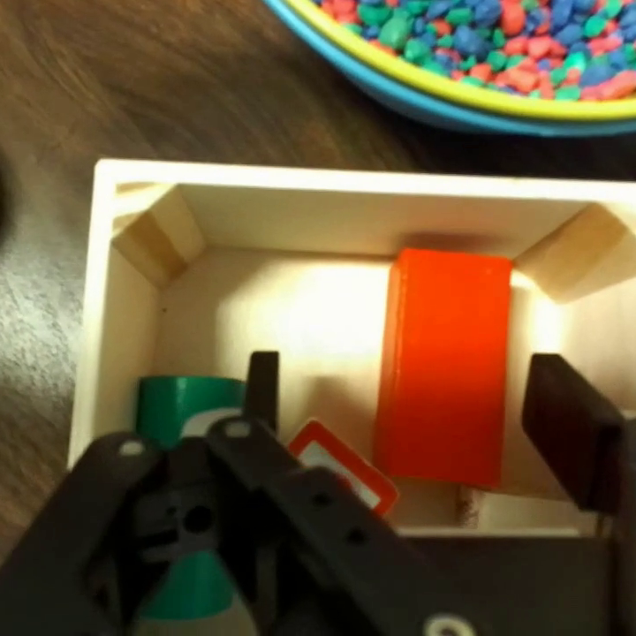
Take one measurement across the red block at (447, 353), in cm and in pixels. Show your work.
Physical size ≈ 6.0 cm
Endpoints: (435, 480), (457, 252)
Apparent size = √((457 − 435)² + (480 − 252)²) = 229 px
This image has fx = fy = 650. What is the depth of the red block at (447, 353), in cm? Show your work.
Depth = focal length × physical size / apparent size = 650 × 6.0 / 229 = 17.0 cm
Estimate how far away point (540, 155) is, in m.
0.21
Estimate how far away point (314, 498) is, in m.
0.10
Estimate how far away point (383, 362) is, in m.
0.19
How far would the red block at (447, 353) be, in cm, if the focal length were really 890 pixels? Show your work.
Depth = focal length × physical size / apparent size = 890 × 6.0 / 229 = 23.3 cm
